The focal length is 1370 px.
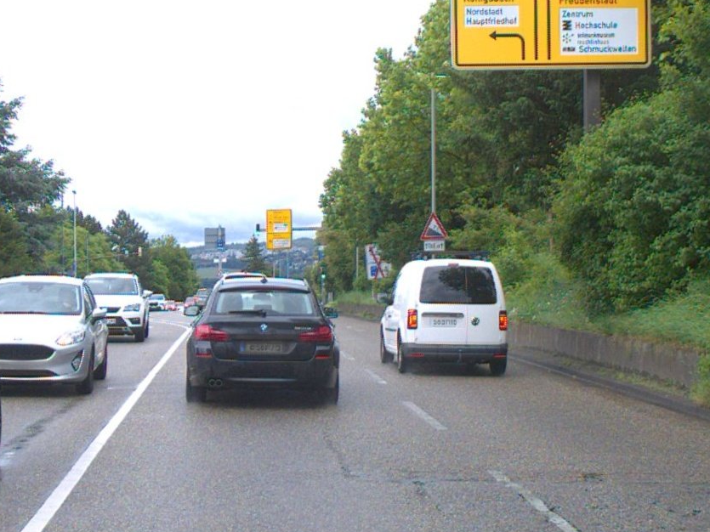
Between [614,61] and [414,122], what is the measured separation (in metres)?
27.1

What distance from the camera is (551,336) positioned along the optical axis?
26.7 m

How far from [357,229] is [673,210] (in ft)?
160

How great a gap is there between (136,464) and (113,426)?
2.67m

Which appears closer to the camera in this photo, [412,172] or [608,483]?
[608,483]

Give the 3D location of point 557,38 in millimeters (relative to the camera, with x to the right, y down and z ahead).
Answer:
(3659, -3919, 25077)

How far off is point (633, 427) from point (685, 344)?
5167 mm

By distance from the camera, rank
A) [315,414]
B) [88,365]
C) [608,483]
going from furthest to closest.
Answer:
[88,365] → [315,414] → [608,483]

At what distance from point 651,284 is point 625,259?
88 centimetres

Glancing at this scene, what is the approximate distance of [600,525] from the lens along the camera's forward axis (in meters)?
8.37

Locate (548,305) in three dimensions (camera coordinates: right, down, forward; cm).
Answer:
(393, 76, 2809)

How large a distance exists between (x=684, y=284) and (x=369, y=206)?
38.6m

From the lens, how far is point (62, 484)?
9480 millimetres

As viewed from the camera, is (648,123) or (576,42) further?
(576,42)

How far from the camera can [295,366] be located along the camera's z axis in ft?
50.0

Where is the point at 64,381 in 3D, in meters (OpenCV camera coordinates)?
(-3.95, 1.49, 18.49)

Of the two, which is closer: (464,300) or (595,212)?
(464,300)

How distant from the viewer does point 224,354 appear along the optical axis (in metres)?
15.2

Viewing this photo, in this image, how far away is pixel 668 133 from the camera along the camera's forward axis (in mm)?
20726

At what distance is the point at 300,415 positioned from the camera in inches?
559

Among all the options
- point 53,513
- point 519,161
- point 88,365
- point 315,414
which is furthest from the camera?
point 519,161

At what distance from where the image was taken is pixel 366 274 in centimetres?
7158

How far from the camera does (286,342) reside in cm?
1513
